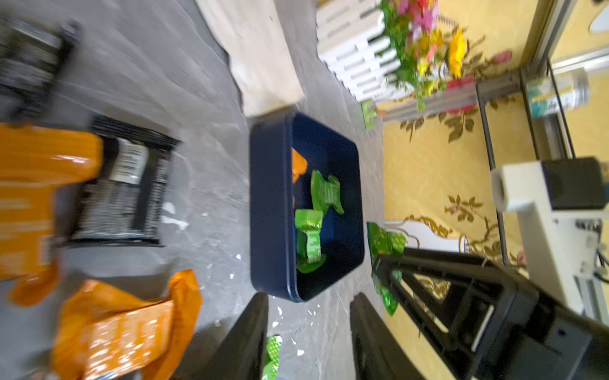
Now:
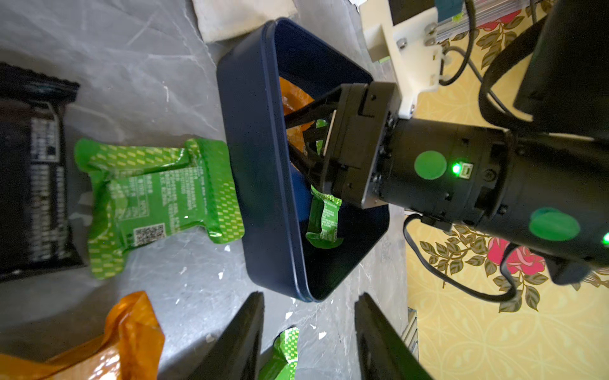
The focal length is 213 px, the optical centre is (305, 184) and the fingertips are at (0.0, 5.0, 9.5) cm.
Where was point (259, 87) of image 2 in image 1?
[277, 150]
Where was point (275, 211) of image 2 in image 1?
[277, 231]
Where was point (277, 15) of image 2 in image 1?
[292, 100]
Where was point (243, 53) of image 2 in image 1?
[269, 129]
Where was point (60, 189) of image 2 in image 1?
[163, 198]
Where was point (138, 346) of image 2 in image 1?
[183, 305]
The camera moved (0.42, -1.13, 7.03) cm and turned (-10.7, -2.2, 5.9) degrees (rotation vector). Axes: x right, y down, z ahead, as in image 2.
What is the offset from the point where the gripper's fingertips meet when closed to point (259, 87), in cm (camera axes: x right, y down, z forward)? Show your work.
Same point in image 1: (277, 150)
Lens distortion: small, but non-square pixels can throw off triangulation
Estimated depth: about 13.5 cm
Right of the camera: about -2.9 cm
Down from the camera: about -5.8 cm
From the fingertips = (right, down, depth) - fingertips = (-2.9, -5.8, 13.5) - (0.0, 5.0, 9.5) = (-2.9, -10.8, 4.0) cm
Between the fingers? no
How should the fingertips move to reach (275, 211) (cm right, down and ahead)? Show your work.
Same point in image 1: (277, 231)
Lens distortion: small, but non-square pixels can throw off triangulation
Estimated depth: about 14.3 cm
Right of the camera = (x - centre x) * depth / focal length = (275 - 305) * 14.3 / 213 = -2.0 cm
Down from the camera = (y - centre y) * depth / focal length = (211 - 184) * 14.3 / 213 = 1.8 cm
From the fingertips = (right, down, depth) - fingertips = (-2.0, 1.8, 14.3) - (0.0, 5.0, 9.5) = (-2.0, -3.2, 4.8) cm
Between the fingers? no
